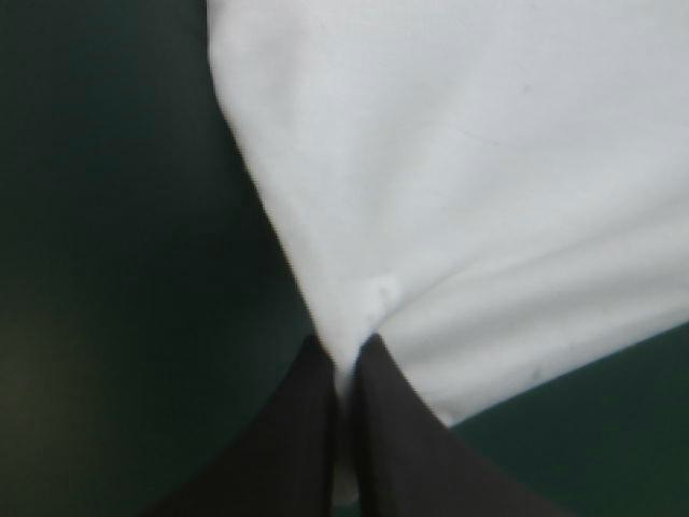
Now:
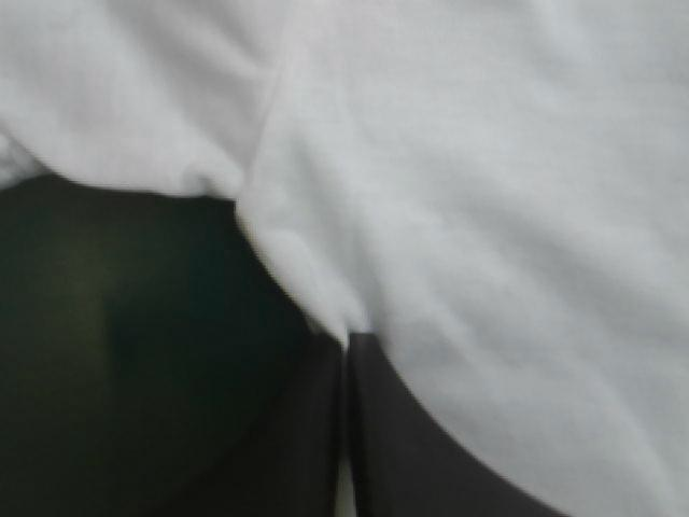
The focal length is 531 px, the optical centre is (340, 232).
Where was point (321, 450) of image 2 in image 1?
on the gripper
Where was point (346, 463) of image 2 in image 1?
on the gripper
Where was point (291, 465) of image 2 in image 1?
on the gripper
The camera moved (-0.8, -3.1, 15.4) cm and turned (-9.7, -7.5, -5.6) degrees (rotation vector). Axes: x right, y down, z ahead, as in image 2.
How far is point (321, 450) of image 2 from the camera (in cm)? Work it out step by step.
Same point in image 1: it moves with the camera, so can't triangulate
Estimated depth ≈ 7.5 cm
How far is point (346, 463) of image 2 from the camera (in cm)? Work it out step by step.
Same point in image 1: it moves with the camera, so can't triangulate
Estimated depth ≈ 11.2 cm
